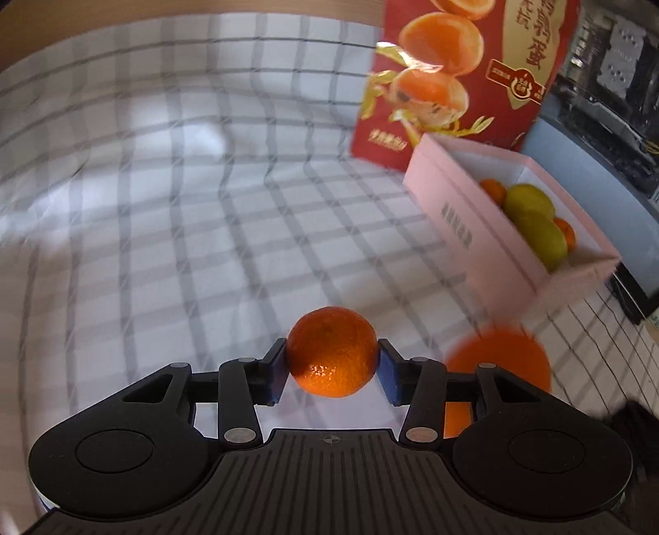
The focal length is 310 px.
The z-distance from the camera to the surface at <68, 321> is 16 centimetres.
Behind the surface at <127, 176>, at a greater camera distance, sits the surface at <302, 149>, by 10 centimetres.
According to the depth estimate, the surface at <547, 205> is 27 centimetres from the camera.
